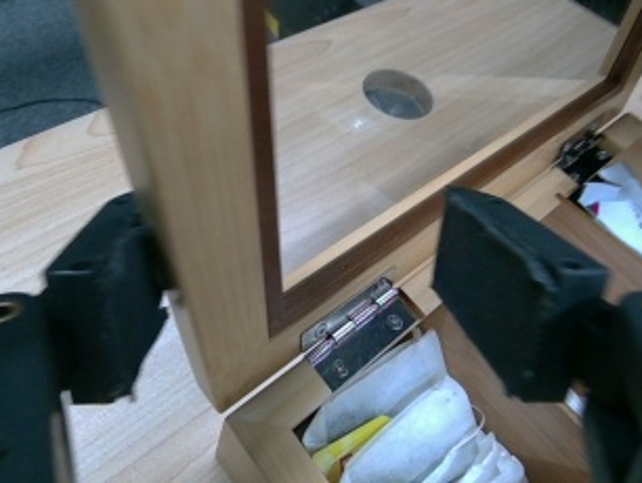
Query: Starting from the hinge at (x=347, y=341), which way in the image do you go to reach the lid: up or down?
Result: Up.
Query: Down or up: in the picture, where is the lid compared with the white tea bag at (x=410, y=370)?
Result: Up.
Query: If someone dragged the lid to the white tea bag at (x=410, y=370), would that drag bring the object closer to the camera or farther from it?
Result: Closer.
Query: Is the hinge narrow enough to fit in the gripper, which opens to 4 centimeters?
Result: Yes.
